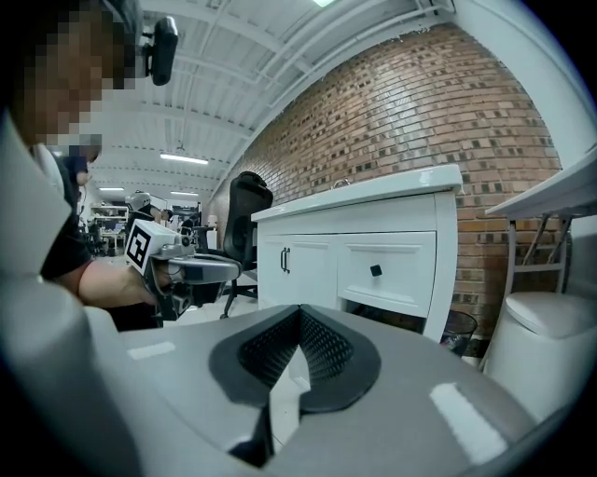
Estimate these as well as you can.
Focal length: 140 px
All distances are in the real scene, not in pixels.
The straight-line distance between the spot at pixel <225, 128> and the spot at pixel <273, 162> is 158.1 centimeters.
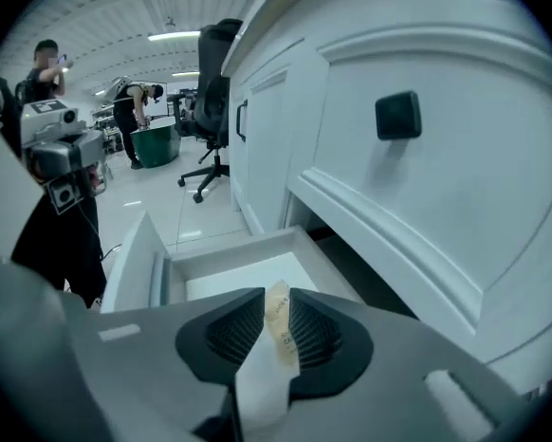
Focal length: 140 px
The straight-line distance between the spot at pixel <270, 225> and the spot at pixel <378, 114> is 28.6 centimeters.
